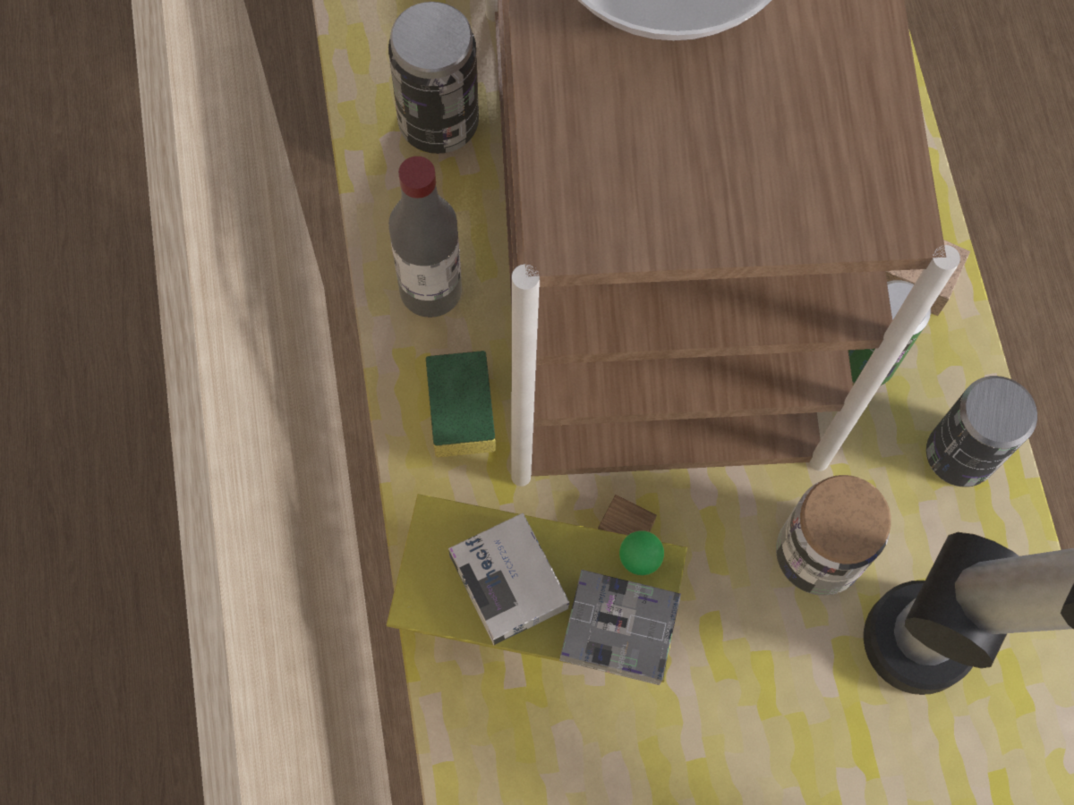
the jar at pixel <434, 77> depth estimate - 1.4 m
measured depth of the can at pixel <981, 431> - 1.3 m
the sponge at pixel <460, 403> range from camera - 1.4 m
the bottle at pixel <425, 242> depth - 1.3 m
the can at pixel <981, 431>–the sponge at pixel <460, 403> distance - 0.5 m
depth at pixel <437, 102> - 1.4 m
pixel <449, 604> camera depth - 1.3 m
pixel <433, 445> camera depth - 1.4 m
